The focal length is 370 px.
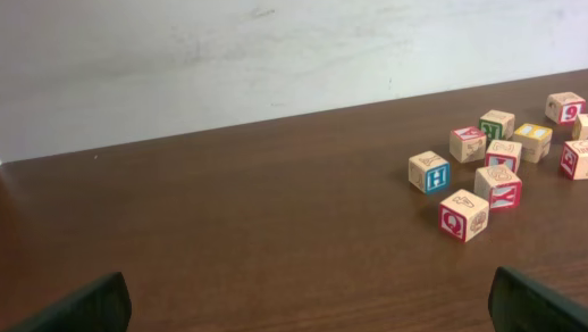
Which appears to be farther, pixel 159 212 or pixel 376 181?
pixel 159 212

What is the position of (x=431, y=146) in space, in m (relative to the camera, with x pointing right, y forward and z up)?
(0.179, 0.469, 0.026)

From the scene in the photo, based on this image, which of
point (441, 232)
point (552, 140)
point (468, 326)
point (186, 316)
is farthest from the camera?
point (552, 140)

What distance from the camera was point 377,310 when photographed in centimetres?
28.3

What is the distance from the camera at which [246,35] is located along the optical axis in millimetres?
565

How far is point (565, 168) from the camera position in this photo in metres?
0.371

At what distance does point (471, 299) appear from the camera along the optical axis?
0.900 ft

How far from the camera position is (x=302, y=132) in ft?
1.882

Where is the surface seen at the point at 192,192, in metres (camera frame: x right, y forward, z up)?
(-0.130, 0.481, -0.034)

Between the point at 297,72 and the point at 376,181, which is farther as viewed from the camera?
the point at 297,72

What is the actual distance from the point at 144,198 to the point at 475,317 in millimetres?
405

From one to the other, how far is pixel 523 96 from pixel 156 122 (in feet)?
1.957

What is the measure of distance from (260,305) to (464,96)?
467 mm

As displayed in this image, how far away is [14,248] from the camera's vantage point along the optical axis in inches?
17.67

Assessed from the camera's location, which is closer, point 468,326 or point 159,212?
point 468,326

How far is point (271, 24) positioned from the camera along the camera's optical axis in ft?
1.823

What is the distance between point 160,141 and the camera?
64.2 cm

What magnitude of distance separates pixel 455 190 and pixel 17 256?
0.496 m

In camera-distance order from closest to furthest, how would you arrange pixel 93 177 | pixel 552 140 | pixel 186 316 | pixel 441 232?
pixel 186 316
pixel 441 232
pixel 552 140
pixel 93 177

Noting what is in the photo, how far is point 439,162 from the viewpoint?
0.381 meters

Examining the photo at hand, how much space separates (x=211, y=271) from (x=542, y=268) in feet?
0.934

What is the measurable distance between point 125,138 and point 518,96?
652 millimetres

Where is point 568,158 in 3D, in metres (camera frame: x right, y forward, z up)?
(0.285, 0.366, 0.008)
